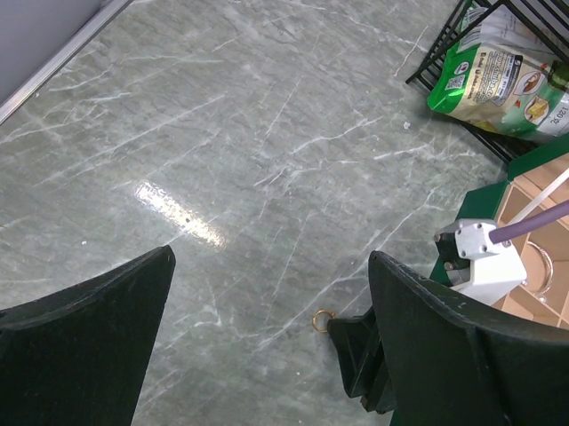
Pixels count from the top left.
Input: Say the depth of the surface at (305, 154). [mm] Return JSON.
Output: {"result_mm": 384}
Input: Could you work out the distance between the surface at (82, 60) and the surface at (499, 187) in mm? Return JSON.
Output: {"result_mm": 460}
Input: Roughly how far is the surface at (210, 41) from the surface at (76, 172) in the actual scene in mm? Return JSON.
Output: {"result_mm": 195}
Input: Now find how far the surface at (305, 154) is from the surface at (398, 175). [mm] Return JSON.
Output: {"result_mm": 119}
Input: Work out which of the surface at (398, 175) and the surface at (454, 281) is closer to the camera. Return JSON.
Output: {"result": "surface at (454, 281)"}
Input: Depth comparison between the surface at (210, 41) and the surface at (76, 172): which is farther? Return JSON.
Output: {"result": "surface at (210, 41)"}
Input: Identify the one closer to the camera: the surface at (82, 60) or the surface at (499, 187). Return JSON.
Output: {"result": "surface at (82, 60)"}
